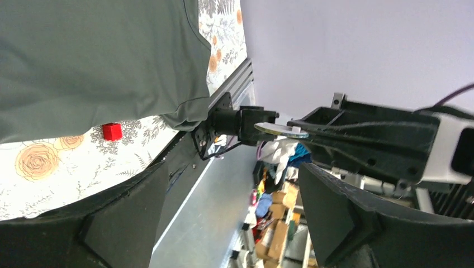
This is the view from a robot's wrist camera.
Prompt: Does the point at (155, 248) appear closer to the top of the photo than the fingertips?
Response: no

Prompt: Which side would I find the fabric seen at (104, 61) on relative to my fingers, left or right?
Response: left

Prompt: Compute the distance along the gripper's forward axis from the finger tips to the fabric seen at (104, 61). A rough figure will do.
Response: around 7 in

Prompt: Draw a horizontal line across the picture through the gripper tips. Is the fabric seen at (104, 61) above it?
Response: yes

